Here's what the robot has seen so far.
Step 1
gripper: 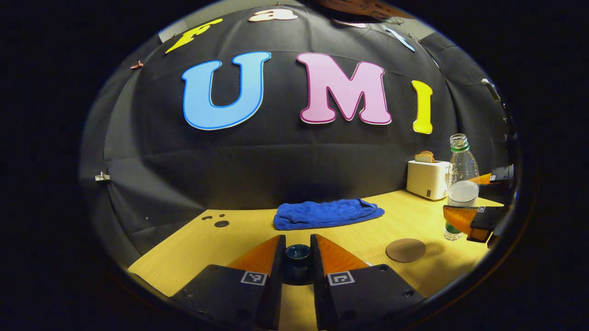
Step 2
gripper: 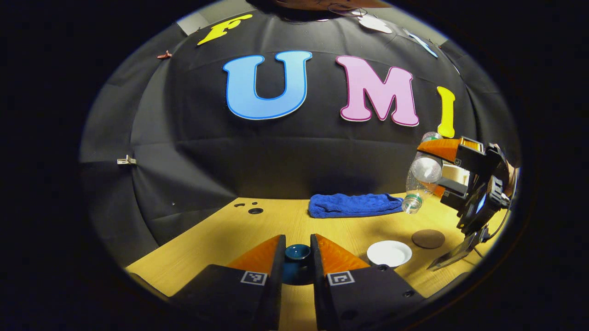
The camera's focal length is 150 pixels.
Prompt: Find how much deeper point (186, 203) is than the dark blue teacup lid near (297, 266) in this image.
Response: Around 47.3 centimeters, I think.

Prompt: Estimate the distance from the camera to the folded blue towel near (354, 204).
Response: About 50.5 centimeters.

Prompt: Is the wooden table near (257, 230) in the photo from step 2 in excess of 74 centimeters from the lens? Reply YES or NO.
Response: NO.

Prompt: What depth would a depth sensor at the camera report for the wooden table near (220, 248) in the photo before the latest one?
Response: It's roughly 30.1 centimeters from the lens.

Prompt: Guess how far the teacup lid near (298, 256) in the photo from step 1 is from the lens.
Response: The camera is 10.9 centimeters from the teacup lid near (298, 256) in the photo from step 1.

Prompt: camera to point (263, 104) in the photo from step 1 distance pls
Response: I'd say 41.8 centimeters.

